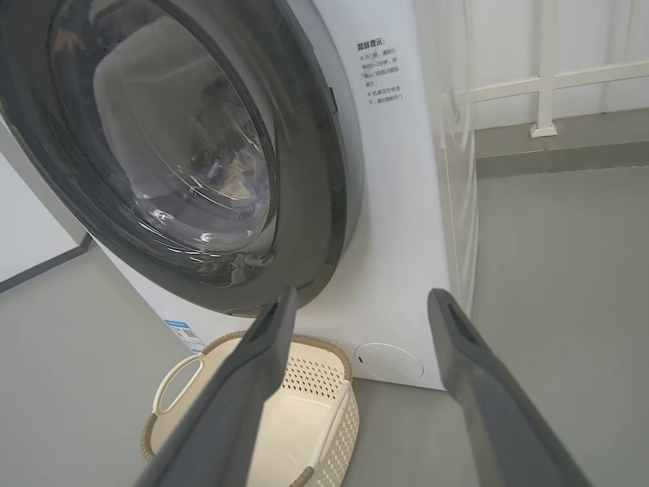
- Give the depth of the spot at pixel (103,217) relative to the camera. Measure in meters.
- 0.485 metres
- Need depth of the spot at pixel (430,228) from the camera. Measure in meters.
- 0.313 metres
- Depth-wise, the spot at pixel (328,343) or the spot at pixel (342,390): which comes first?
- The spot at pixel (342,390)
